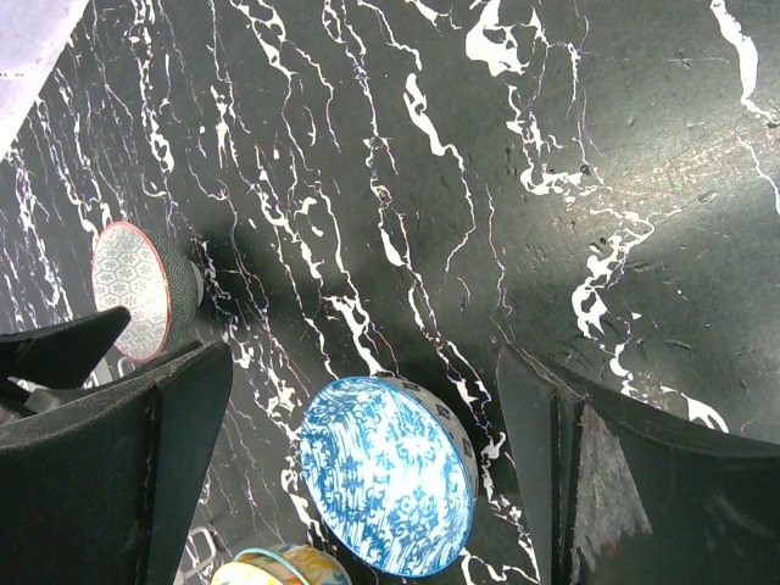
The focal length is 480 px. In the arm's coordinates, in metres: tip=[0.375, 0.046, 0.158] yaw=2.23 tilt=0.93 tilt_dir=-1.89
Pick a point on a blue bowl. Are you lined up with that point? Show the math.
Blue bowl: pixel (388, 478)
Going straight down, the gripper lands at: (525, 295)
Error right in the picture ≈ -0.082 m
Error up in the picture ≈ -0.129 m
Picture right, in the arm's axes = (cos(yaw), sin(yaw)) = (cos(2.23), sin(2.23)) = (-0.612, 0.790)
Picture up, in the arm's axes = (-sin(yaw), cos(yaw)) = (-0.790, -0.612)
Move = error right × picture right + error up × picture up = -0.082 × (-0.612, 0.790) + (-0.129) × (-0.790, -0.612) = (0.152, 0.014) m
New position = tip + move = (0.375, 0.046) + (0.152, 0.014) = (0.527, 0.060) m
Distance to move = √(0.152² + 0.014²) = 0.153 m
Lined up (within 0.02 m)? 0.153 ≥ 0.02, so no
